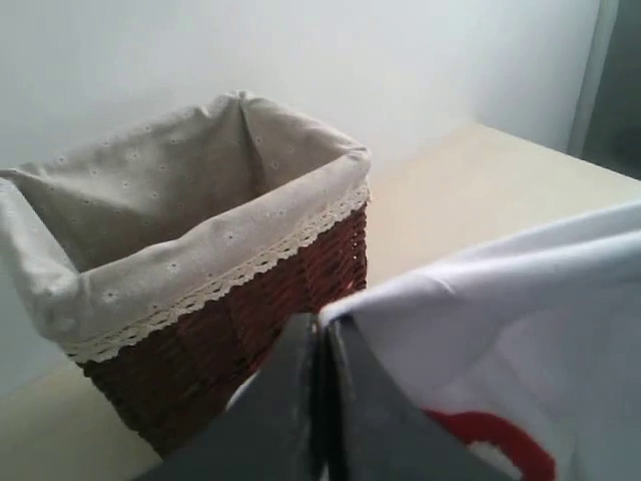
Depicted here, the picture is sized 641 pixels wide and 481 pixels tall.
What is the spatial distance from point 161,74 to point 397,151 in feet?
1.681

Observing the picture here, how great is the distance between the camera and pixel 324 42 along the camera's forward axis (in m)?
0.743

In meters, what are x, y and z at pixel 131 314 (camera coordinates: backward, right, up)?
(-0.353, -0.133, -0.068)

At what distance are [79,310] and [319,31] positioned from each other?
543 mm

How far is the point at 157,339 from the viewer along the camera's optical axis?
15.06 inches

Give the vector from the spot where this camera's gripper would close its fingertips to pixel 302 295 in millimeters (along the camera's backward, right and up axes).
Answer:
(-351, -17, -42)

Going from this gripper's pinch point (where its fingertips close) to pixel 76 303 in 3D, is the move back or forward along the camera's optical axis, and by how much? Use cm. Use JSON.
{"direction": "forward", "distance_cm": 21.3}

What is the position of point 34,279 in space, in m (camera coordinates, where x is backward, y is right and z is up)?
(-0.354, -0.202, -0.043)

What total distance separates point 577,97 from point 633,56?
16.3 centimetres

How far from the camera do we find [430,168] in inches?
40.76

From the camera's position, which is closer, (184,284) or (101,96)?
(184,284)

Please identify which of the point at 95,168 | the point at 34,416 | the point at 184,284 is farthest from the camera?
the point at 34,416

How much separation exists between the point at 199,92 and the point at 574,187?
70.4cm

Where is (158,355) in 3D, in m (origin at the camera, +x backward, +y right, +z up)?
(-0.395, -0.127, -0.109)

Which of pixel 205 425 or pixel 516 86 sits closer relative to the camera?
pixel 205 425

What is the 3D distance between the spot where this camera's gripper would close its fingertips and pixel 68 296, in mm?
273

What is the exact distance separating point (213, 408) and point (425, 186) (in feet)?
2.147

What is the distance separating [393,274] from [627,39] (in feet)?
3.109

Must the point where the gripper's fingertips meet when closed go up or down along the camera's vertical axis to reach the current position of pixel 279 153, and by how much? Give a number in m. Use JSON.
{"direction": "up", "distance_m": 0.104}

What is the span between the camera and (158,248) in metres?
0.357

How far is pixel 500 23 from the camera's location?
0.993 meters

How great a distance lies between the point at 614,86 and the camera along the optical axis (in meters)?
1.332

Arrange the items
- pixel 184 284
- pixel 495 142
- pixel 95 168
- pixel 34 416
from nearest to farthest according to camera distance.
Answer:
pixel 184 284
pixel 95 168
pixel 34 416
pixel 495 142

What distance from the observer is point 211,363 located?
0.437 meters

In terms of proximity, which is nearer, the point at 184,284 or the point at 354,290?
the point at 184,284

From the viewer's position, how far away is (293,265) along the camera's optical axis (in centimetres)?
43.8

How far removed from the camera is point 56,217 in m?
0.507
